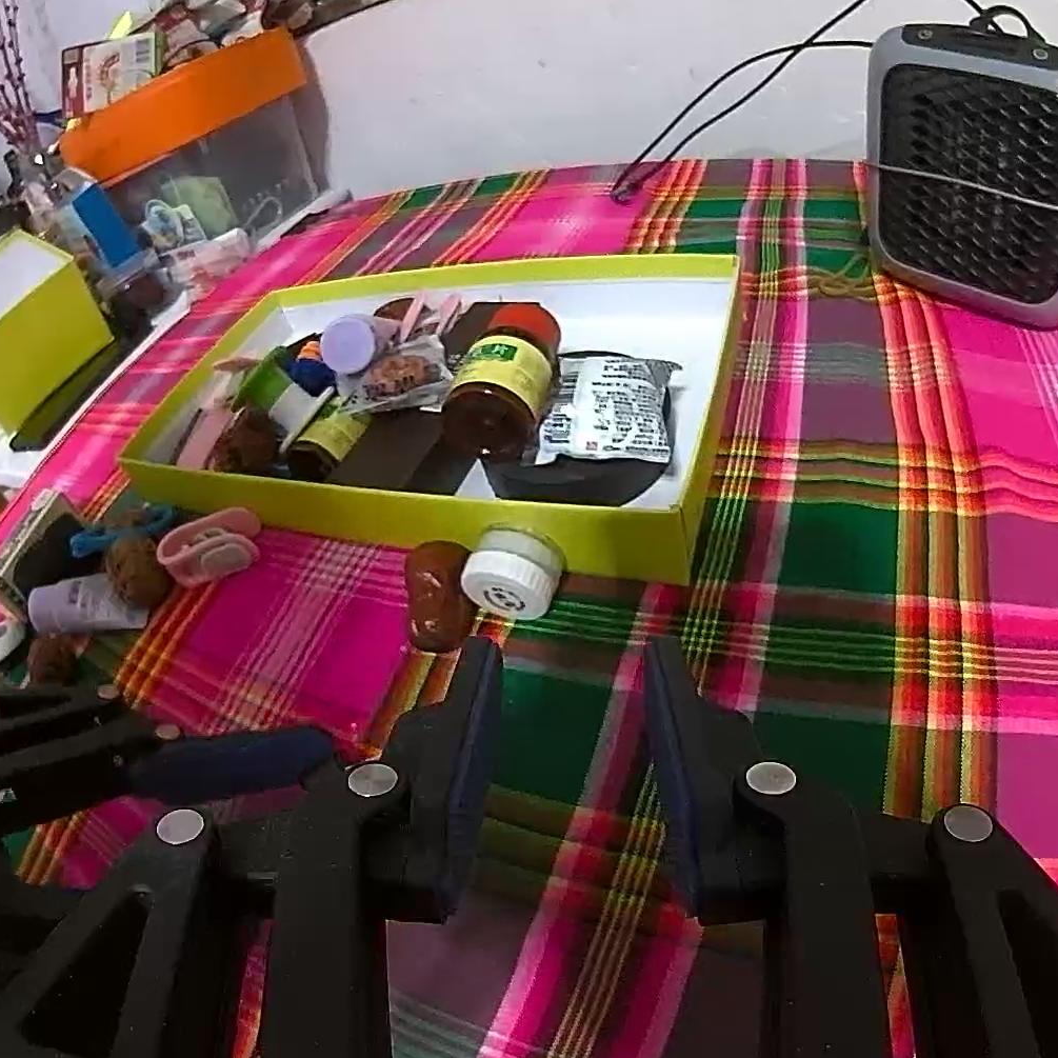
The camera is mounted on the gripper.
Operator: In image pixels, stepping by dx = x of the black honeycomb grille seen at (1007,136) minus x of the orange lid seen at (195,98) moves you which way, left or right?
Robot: right
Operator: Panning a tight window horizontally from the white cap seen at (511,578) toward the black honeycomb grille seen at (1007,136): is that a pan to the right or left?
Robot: right
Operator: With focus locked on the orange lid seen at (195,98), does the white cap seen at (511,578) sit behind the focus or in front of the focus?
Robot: in front of the focus
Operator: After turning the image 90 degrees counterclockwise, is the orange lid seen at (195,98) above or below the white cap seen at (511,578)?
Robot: below
